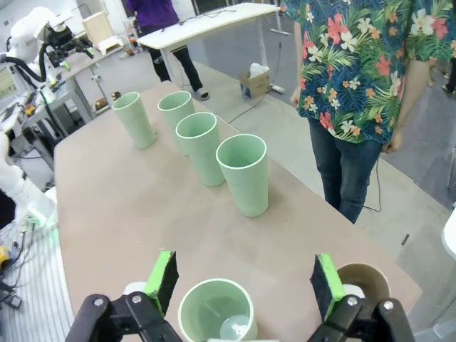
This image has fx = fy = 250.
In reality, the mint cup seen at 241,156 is 73 millimeters wide.
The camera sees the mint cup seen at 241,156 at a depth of 488 millimeters.
